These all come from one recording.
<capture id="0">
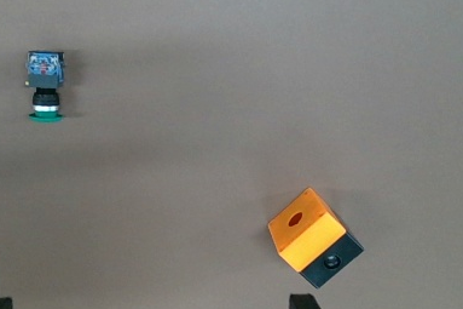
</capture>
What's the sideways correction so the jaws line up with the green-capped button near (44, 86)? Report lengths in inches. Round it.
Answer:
5 inches left, more or less.
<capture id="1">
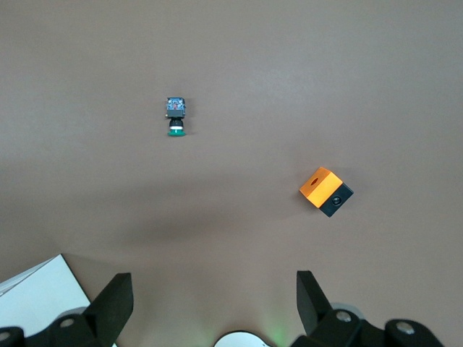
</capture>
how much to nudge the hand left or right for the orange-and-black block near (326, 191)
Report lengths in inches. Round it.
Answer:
8 inches right to line up with the orange-and-black block near (326, 191).
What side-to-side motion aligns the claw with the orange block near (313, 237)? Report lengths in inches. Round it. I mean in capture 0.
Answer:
About 6 inches right, I think.
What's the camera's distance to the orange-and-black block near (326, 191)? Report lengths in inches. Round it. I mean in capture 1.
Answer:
About 22 inches.
